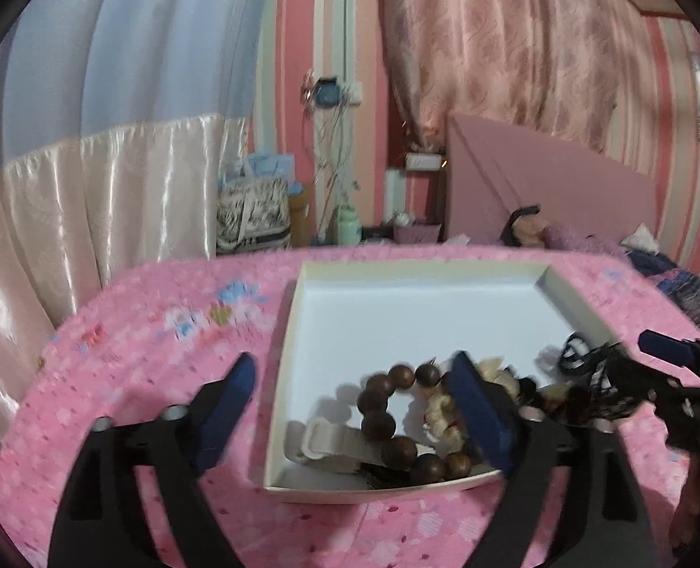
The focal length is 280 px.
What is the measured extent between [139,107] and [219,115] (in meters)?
0.203

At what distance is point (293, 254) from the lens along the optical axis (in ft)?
1.271

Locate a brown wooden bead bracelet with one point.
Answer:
(389, 421)

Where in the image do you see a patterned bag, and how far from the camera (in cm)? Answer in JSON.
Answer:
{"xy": [252, 214], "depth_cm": 68.6}

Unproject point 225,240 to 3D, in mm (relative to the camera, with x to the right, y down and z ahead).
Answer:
(-314, -109, 668)

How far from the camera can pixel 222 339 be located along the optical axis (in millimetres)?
241

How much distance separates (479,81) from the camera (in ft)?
2.846

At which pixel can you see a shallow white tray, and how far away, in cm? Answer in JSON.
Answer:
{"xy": [417, 311], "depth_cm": 28.8}

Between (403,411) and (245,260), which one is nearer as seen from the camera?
(403,411)

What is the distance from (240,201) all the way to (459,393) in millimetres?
703

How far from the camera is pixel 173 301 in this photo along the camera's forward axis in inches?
11.18

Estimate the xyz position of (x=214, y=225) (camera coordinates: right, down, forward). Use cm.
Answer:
(-29.5, -12.7, 56.1)

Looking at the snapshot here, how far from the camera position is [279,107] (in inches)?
35.79

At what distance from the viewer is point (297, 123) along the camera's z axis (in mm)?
952

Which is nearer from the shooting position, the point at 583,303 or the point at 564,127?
the point at 583,303

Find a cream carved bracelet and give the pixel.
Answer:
[444,412]

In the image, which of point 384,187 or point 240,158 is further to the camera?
point 384,187

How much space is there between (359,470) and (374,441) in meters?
0.027

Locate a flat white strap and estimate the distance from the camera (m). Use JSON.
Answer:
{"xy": [334, 446], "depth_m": 0.135}

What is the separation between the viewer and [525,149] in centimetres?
96.6

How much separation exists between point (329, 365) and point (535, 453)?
190 millimetres

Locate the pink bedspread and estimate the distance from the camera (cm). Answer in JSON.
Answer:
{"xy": [145, 357], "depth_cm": 20.6}

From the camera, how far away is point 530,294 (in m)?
0.311
